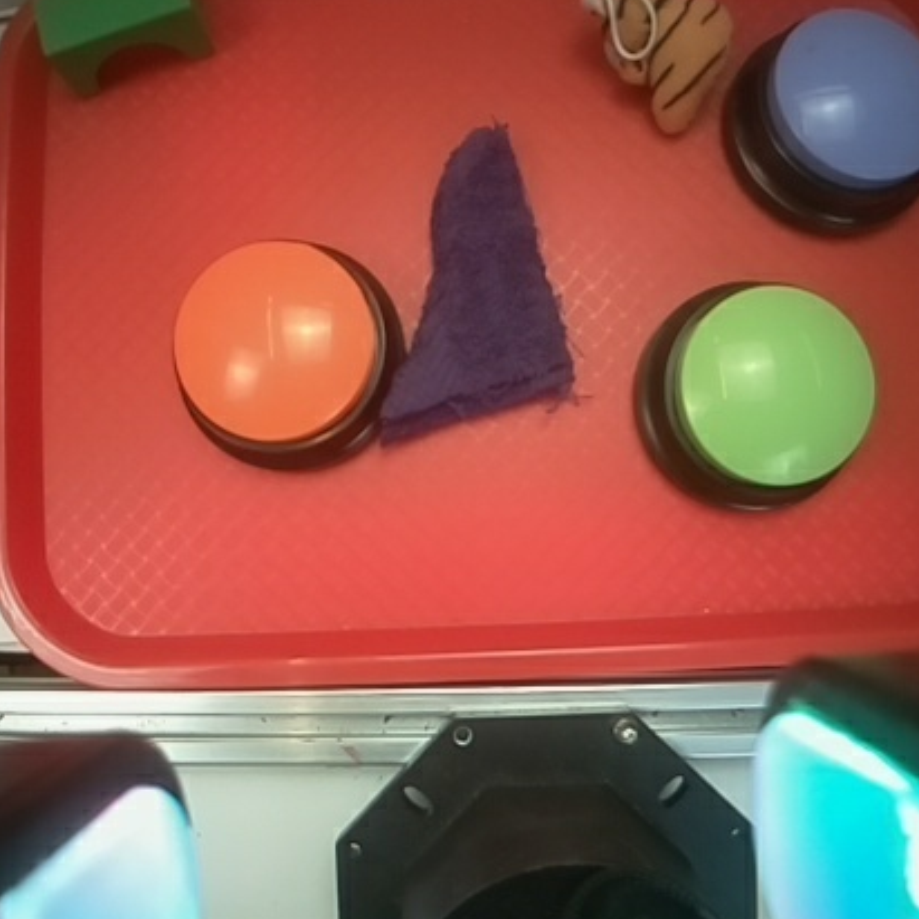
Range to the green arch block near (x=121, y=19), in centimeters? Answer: About 27.3 centimeters.
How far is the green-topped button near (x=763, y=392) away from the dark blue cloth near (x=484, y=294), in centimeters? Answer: Looks like 11.0 centimeters.
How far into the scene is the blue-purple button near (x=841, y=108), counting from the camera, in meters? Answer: 0.258 meters from the camera.
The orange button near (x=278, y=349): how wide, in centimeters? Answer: Maybe 7.8 centimeters.
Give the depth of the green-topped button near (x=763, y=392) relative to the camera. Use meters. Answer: I'd say 0.261 meters.
